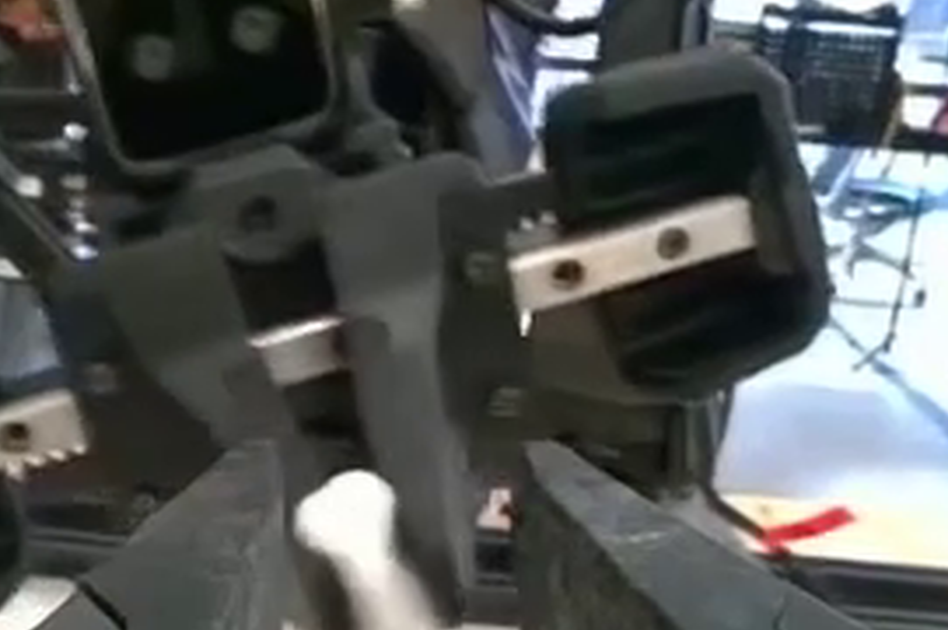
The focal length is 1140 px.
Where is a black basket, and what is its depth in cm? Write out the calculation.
Pixel: (830, 47)
Opposite edges: (827, 8), (827, 141)
Span in the image = 141 − 8 = 133 px
Physical span ≈ 42.9 cm
Depth = focal length × physical span / span in the image = 1140 × 42.9 / 133 = 367.7 cm
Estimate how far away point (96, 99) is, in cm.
19.8
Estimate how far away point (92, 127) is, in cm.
20.1
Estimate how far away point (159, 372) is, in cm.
17.1
